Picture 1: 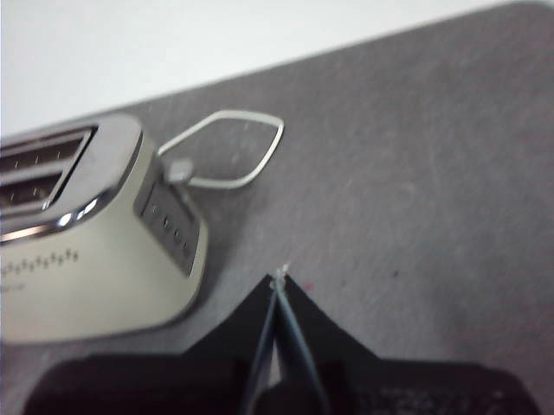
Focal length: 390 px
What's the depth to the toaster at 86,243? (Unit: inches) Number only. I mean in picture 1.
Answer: 11.7
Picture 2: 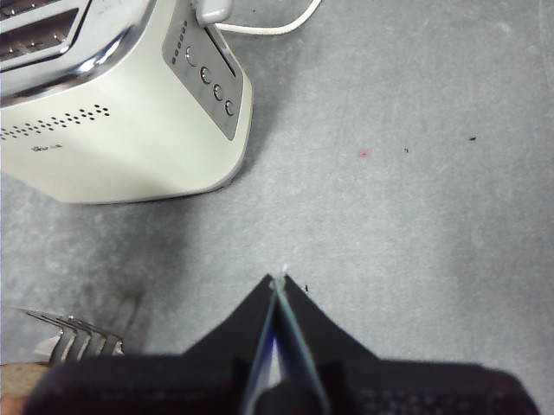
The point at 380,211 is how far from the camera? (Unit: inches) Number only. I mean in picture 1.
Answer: 17.5
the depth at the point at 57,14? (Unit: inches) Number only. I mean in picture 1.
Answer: 26.6
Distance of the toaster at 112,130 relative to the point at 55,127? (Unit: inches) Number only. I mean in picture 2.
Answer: 1.6
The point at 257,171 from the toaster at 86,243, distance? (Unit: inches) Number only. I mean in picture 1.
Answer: 11.1
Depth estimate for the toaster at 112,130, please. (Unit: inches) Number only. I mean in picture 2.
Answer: 11.3
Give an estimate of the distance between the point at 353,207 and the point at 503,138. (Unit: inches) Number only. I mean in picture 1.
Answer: 7.8
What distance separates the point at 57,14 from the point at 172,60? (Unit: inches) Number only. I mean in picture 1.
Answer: 7.9
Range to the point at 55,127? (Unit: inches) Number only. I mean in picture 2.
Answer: 11.2
